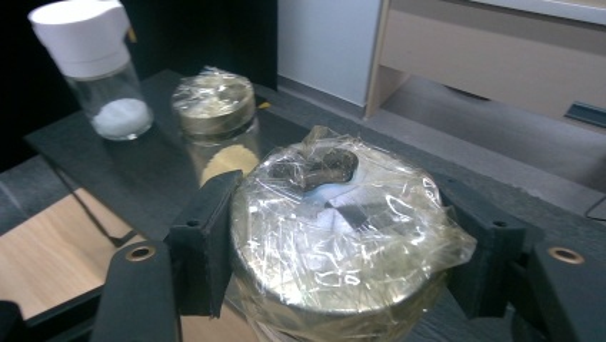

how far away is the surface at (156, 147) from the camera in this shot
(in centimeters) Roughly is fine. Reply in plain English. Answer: The distance from the camera to the surface at (156, 147) comes out to 37 centimetres.
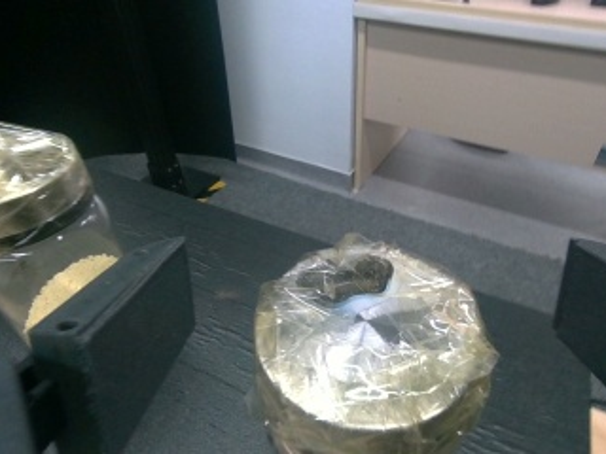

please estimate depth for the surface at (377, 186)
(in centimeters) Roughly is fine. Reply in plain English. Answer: The depth at the surface at (377, 186) is 186 centimetres.
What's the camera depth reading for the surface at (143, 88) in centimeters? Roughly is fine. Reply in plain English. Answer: The surface at (143, 88) has a depth from the camera of 142 centimetres.
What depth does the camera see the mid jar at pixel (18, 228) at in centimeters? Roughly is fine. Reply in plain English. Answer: Judging by eye, the mid jar at pixel (18, 228) is 29 centimetres from the camera.
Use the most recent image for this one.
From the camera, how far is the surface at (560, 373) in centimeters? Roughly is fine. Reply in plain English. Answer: Along the camera's viewing axis, the surface at (560, 373) is 46 centimetres out.
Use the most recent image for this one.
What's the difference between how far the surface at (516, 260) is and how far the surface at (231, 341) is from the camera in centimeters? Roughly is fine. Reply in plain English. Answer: Measured from the camera, the surface at (516, 260) sits behind the surface at (231, 341) by 91 centimetres.
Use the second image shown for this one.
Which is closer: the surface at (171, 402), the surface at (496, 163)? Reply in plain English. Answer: Of the two, the surface at (171, 402) and the surface at (496, 163), the one nearest the camera is the surface at (171, 402).
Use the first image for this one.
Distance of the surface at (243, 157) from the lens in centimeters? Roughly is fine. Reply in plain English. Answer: From where the picture was taken, the surface at (243, 157) is about 21 centimetres away.
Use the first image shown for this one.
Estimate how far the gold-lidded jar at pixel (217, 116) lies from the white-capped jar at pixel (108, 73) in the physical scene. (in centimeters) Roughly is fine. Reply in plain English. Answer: Measured point to point, the white-capped jar at pixel (108, 73) and the gold-lidded jar at pixel (217, 116) are 15 centimetres apart.
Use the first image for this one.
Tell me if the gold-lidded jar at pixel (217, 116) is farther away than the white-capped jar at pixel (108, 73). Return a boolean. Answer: false
